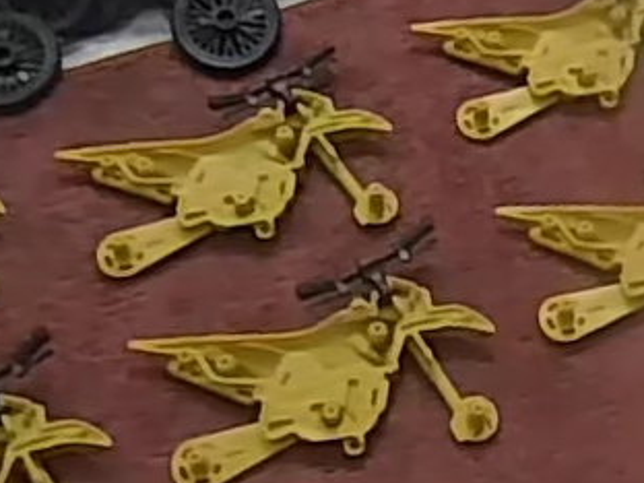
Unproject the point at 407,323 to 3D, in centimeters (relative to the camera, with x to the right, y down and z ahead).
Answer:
(2.7, 2.6, 38.5)

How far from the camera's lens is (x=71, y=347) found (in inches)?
15.51

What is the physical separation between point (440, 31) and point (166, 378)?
0.160m

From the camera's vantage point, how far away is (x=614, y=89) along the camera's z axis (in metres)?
0.429

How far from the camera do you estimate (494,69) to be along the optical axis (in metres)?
0.439

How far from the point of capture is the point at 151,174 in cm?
42.0

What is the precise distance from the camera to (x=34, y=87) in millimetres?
448

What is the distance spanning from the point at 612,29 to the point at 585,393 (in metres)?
0.140

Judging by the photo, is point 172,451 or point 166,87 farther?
point 166,87

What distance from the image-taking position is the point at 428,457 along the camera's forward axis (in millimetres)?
372

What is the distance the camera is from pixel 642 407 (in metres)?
0.377

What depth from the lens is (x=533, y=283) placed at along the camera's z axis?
0.399 m

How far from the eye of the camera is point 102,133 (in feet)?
1.434

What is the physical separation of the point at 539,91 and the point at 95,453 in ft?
0.636

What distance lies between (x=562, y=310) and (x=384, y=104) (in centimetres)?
10.0

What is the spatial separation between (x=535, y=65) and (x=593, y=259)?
3.14 inches

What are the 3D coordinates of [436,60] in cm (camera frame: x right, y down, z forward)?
(4.2, -6.6, 44.3)

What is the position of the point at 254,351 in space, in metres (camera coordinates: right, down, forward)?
(-0.020, 0.034, 0.385)

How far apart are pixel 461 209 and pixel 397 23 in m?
0.082
